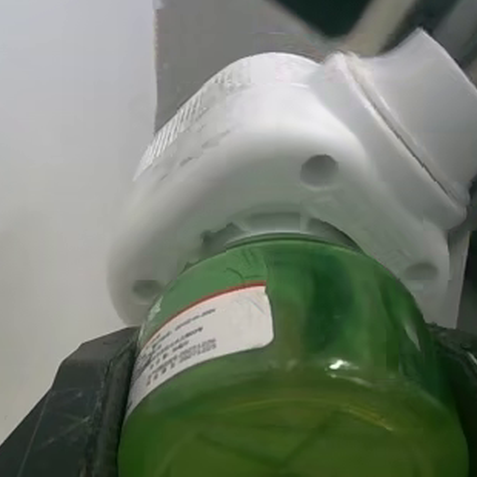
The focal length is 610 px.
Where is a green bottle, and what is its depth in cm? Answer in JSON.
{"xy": [293, 443], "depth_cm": 7.2}
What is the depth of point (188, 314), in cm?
7.8
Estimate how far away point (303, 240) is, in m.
0.085
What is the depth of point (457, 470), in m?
0.075
